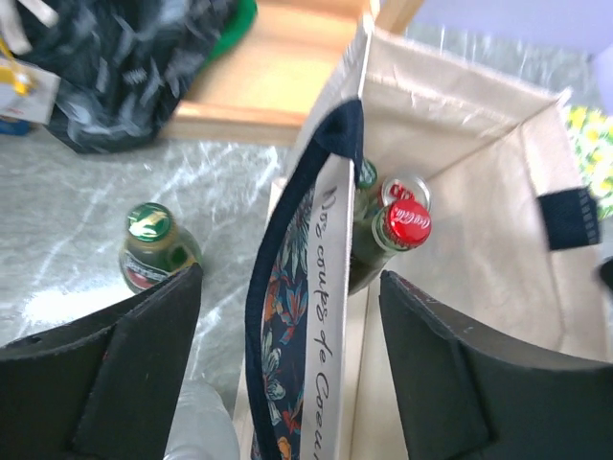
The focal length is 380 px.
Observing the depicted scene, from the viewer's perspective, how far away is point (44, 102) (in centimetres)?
33.8

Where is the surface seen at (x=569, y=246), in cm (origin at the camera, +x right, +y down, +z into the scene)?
(16.8, 0.9, 23.6)

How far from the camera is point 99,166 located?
0.403 metres

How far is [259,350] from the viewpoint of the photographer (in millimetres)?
284

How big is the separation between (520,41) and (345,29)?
0.356 m

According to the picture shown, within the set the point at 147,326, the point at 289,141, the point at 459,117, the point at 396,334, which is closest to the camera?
the point at 147,326

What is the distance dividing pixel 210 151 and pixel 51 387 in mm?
406

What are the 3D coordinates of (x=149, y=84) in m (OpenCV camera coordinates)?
(-0.148, -0.140, 0.354)

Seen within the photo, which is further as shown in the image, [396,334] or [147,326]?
[396,334]

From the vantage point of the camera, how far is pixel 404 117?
10.83 inches

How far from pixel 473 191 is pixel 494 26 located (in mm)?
494

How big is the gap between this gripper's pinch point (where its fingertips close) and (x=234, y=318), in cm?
27.0

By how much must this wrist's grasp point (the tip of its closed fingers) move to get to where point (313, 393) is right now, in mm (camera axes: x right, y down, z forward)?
(11, 83, 84)

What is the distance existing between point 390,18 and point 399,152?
0.194 m

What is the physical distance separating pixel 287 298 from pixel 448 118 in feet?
0.592

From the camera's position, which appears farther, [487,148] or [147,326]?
[487,148]

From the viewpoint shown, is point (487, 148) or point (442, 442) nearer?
point (442, 442)

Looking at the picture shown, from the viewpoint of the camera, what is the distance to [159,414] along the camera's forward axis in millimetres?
109

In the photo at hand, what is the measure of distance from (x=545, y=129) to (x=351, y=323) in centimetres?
27.3

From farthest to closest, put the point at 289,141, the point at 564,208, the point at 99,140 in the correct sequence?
the point at 289,141, the point at 99,140, the point at 564,208

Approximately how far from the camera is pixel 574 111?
2.114ft

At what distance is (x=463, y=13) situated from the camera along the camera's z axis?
0.605 metres

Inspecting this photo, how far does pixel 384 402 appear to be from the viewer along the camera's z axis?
37.7 centimetres

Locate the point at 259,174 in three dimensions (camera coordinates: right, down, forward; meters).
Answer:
(-0.056, -0.069, 0.453)

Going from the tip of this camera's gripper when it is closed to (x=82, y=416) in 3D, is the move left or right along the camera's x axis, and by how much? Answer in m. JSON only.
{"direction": "left", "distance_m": 0.037}

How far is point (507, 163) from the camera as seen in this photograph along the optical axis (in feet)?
0.896

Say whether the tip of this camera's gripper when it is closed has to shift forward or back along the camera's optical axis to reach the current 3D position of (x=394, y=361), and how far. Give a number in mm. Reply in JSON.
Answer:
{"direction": "back", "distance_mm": 24}
